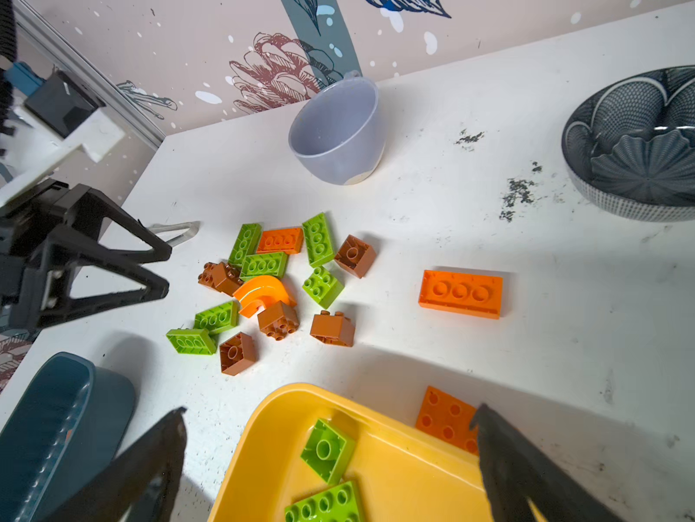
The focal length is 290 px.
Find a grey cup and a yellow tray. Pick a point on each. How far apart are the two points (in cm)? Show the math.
Grey cup: at (337, 131), depth ~ 39.8 cm
Yellow tray: at (418, 477), depth ~ 21.4 cm
Gap across the image ~ 31.3 cm
Depth gap = 39.8 - 21.4 = 18.4 cm
Straight-line distance = sqrt(gap across the image**2 + depth gap**2) = sqrt(31.3**2 + 18.4**2) = 36.3 cm
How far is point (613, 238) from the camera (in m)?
0.229
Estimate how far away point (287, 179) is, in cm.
45.7
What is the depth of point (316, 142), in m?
0.388
